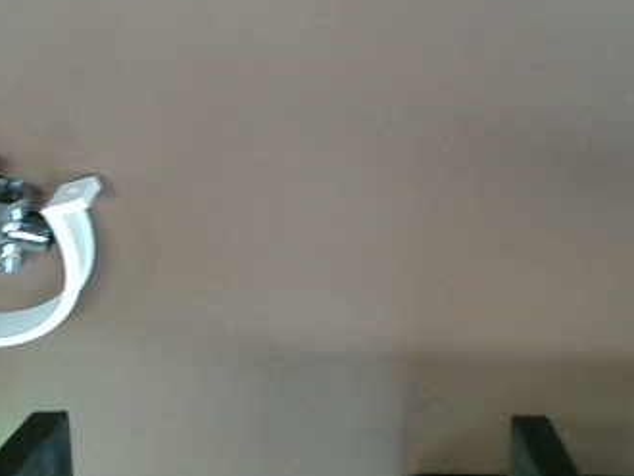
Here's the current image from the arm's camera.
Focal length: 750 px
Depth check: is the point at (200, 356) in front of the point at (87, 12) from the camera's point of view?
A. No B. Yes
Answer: A
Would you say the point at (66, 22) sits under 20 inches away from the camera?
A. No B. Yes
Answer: B
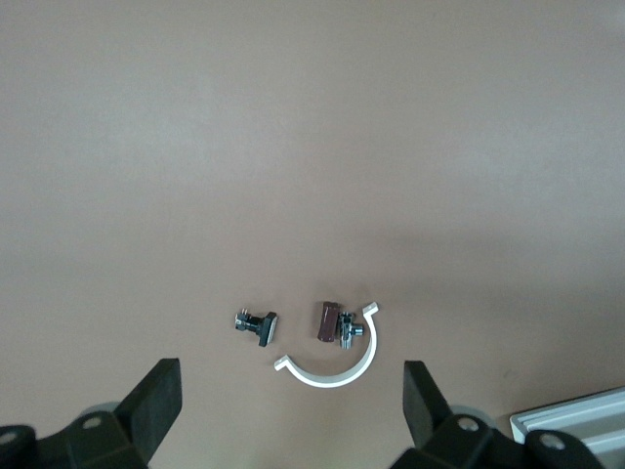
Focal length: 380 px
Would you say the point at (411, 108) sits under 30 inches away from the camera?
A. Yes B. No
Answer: A
